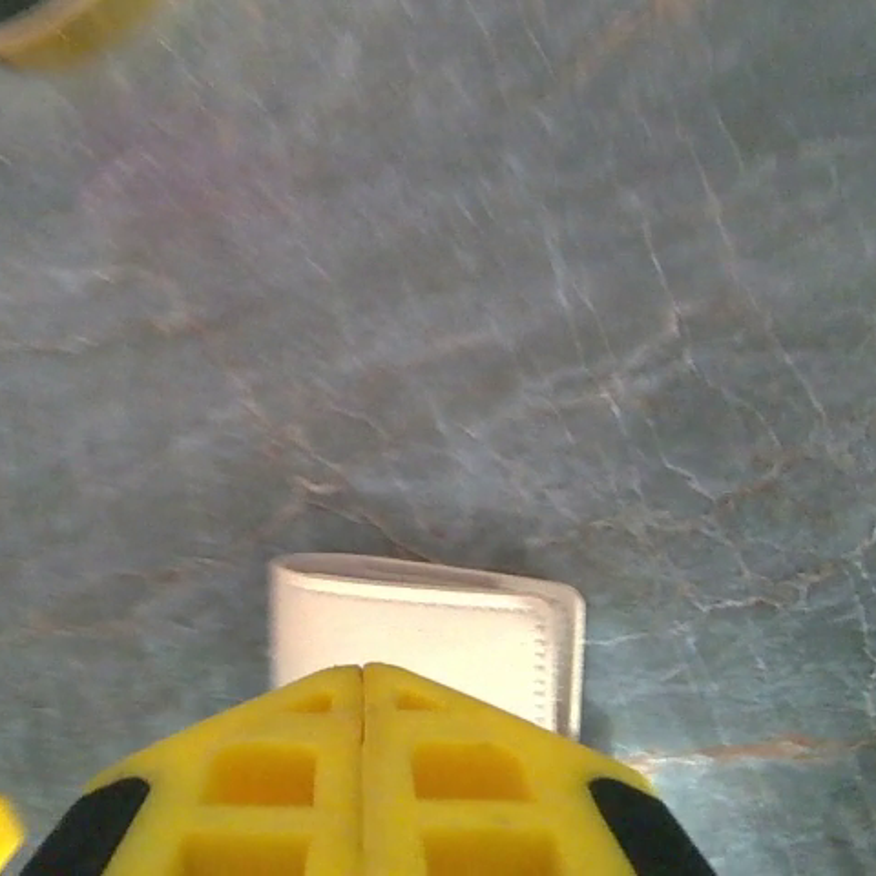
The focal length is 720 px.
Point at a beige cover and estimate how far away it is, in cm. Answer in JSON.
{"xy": [495, 637], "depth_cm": 15.7}
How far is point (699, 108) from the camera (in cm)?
15.3
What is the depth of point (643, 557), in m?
0.163
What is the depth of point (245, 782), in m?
0.073
